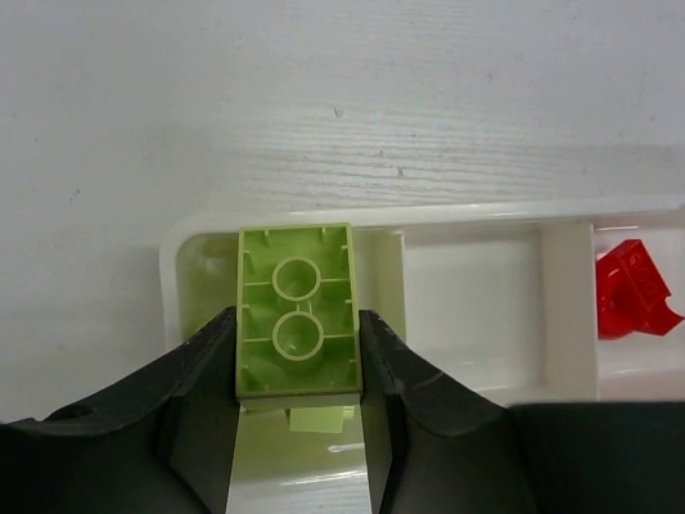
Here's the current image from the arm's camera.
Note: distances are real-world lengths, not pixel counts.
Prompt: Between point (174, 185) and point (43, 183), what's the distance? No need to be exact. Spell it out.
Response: Five centimetres.

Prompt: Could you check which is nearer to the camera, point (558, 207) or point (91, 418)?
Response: Point (91, 418).

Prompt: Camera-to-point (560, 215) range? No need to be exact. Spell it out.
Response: Nineteen centimetres.

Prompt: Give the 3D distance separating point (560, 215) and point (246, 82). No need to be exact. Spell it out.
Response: Fifteen centimetres.

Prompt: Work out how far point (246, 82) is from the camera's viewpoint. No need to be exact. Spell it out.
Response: Twenty-three centimetres.

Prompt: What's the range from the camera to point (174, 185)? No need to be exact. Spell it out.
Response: Twenty-two centimetres.

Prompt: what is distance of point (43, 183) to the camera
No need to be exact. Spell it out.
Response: Twenty-one centimetres.

